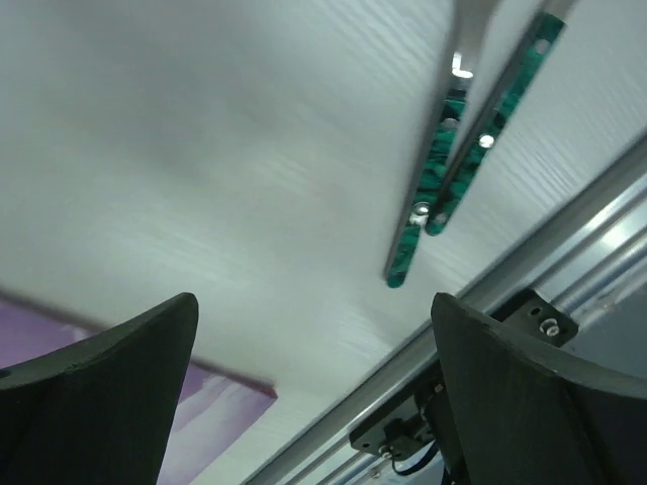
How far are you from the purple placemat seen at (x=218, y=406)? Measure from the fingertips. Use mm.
180 millimetres.
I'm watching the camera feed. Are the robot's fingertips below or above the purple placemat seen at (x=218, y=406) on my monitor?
Above.
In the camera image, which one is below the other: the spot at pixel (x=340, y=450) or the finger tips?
The spot at pixel (x=340, y=450).
